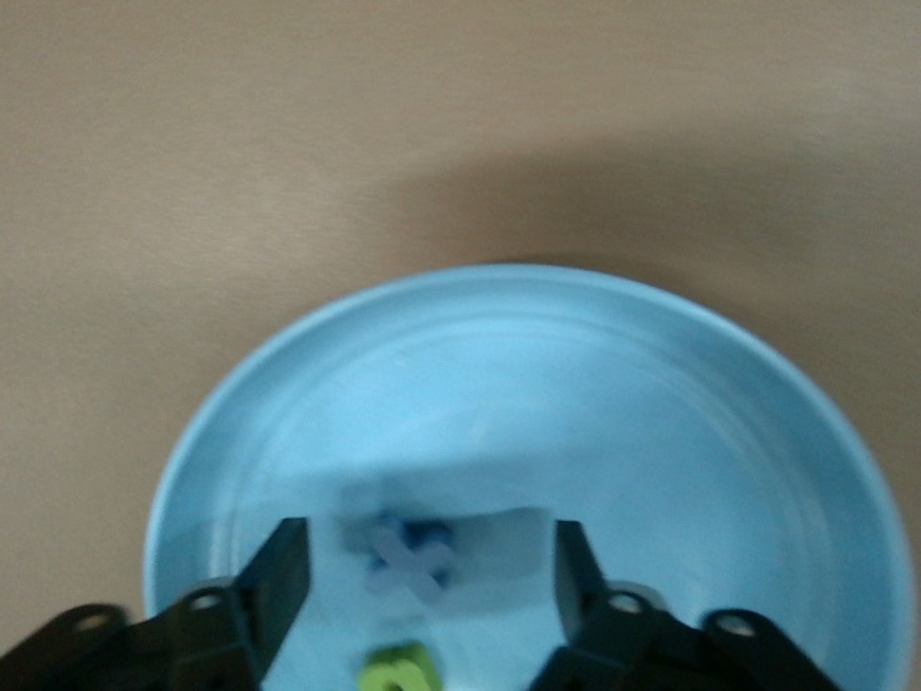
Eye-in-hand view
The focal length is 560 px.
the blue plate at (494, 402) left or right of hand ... right
